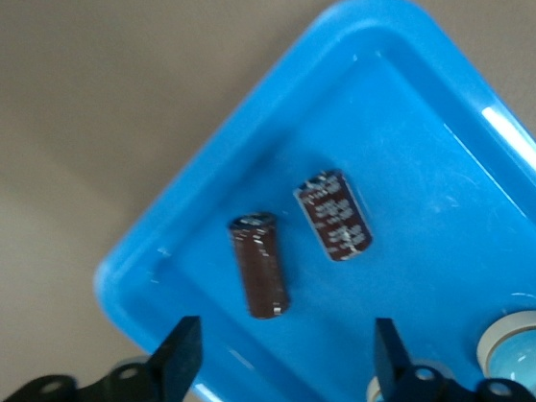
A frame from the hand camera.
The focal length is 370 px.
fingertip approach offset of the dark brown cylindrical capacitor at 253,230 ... 5.4 cm
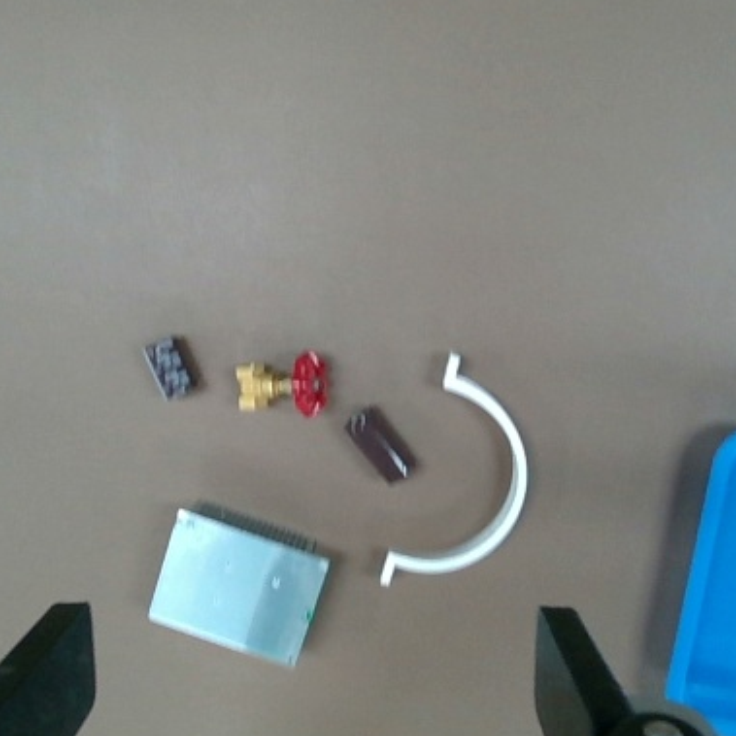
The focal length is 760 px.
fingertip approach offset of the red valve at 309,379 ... 43.2 cm
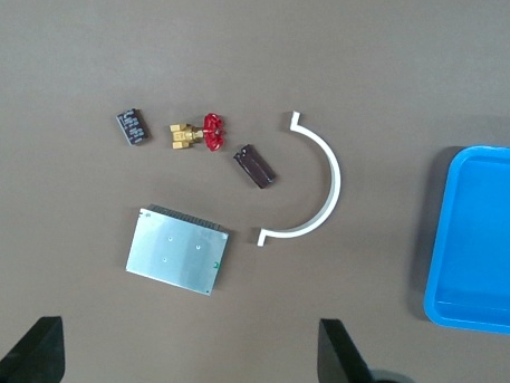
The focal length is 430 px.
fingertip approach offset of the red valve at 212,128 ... 43.4 cm
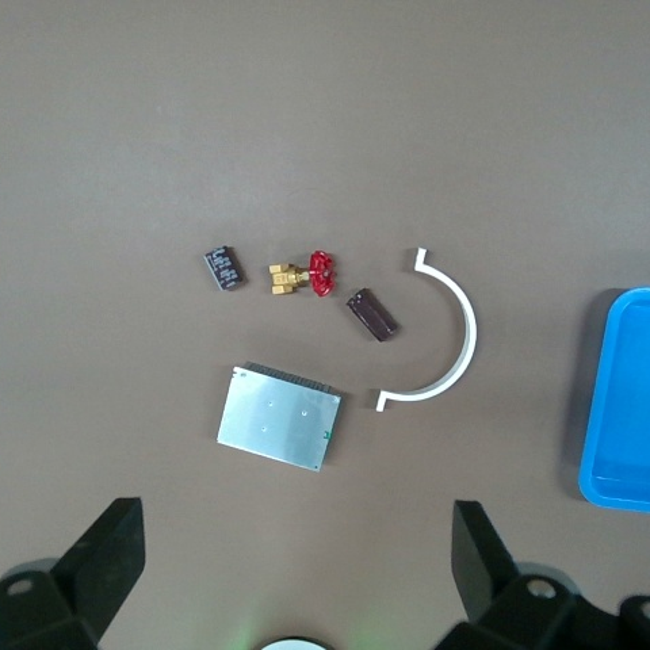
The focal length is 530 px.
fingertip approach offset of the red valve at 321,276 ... 43.5 cm
